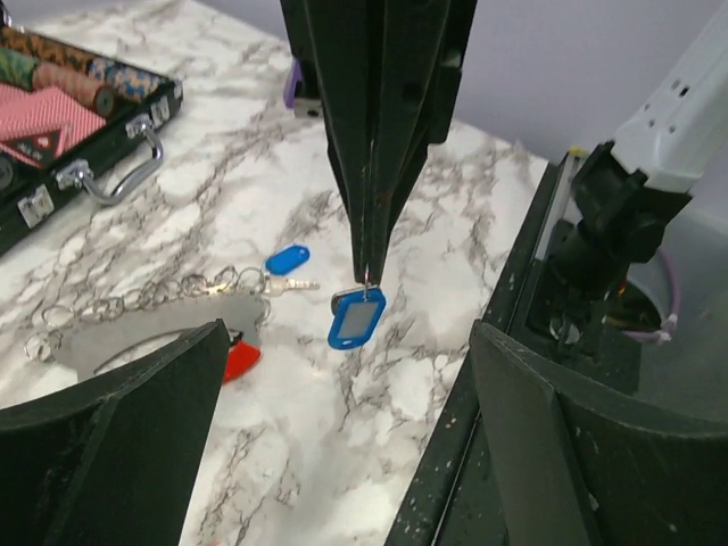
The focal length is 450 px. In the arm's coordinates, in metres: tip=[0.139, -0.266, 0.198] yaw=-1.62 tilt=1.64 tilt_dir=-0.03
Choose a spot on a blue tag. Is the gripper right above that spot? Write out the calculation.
Blue tag: at (297, 255)
Spot straight below the gripper: (297, 507)
Error right in the picture ≈ -0.024 m
Error up in the picture ≈ 0.217 m
Picture right, in the arm's axes = (cos(yaw), sin(yaw)) = (cos(-1.62), sin(-1.62)) = (-0.049, -0.999)
Picture up, in the arm's axes = (-sin(yaw), cos(yaw)) = (0.999, -0.049)
Move = error right · picture right + error up · picture up = -0.024 · (-0.049, -0.999) + 0.217 · (0.999, -0.049) = (0.218, 0.013) m
New position = tip + move = (0.139, -0.266) + (0.218, 0.013) = (0.357, -0.253) m
Distance to move = √(0.218² + 0.013²) = 0.218 m
Lined up (within 0.02 m)? 0.218 ≥ 0.02, so no
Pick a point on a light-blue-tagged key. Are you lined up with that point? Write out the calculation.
Light-blue-tagged key: at (360, 307)
Spot straight below the gripper: (297, 507)
Error right in the picture ≈ 0.010 m
Error up in the picture ≈ 0.039 m
Picture right, in the arm's axes = (cos(yaw), sin(yaw)) = (cos(-1.62), sin(-1.62)) = (-0.049, -0.999)
Picture up, in the arm's axes = (-sin(yaw), cos(yaw)) = (0.999, -0.049)
Move = error right · picture right + error up · picture up = 0.010 · (-0.049, -0.999) + 0.039 · (0.999, -0.049) = (0.038, -0.012) m
New position = tip + move = (0.139, -0.266) + (0.038, -0.012) = (0.177, -0.278) m
Distance to move = √(0.038² + (-0.012)²) = 0.040 m
Lined up (within 0.02 m)? 0.040 ≥ 0.02, so no
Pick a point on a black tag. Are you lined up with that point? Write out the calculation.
Black tag: at (39, 147)
Spot straight below the gripper: (297, 507)
Error right in the picture ≈ -0.275 m
Error up in the picture ≈ 0.283 m
Picture right, in the arm's axes = (cos(yaw), sin(yaw)) = (cos(-1.62), sin(-1.62)) = (-0.049, -0.999)
Picture up, in the arm's axes = (-sin(yaw), cos(yaw)) = (0.999, -0.049)
Move = error right · picture right + error up · picture up = -0.275 · (-0.049, -0.999) + 0.283 · (0.999, -0.049) = (0.296, 0.261) m
New position = tip + move = (0.139, -0.266) + (0.296, 0.261) = (0.435, -0.005) m
Distance to move = √(0.296² + 0.261²) = 0.395 m
Lined up (within 0.02 m)? 0.395 ≥ 0.02, so no
